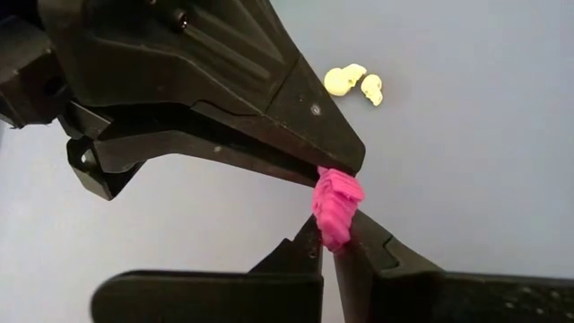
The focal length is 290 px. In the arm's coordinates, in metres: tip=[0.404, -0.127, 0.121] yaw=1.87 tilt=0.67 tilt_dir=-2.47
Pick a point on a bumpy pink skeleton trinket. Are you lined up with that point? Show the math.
Bumpy pink skeleton trinket: at (334, 205)
Where the gripper would land if lowered straight down: (348, 229)
Gap right in the image ≈ 0.009 m, ignoring height (the point only appears left of the landing spot because of the viewpoint)
Gap up in the image ≈ 0.000 m
Image right, in the arm's axes = (cos(yaw), sin(yaw)) = (cos(1.87), sin(1.87)) = (-0.295, 0.956)
Image up, in the arm's axes = (-sin(yaw), cos(yaw)) = (-0.956, -0.295)
Move = gap right × image right + gap up × image up = 0.009 × (-0.295, 0.956) + 0.000 × (-0.956, -0.295) = (-0.003, 0.009) m
Goal = tip + move = (0.404, -0.127) + (-0.003, 0.009) = (0.401, -0.118) m
Length of the move = √((-0.003)² + 0.009²) = 0.009 m
Lined up (within 0.02 m)? 0.009 < 0.02, so yes
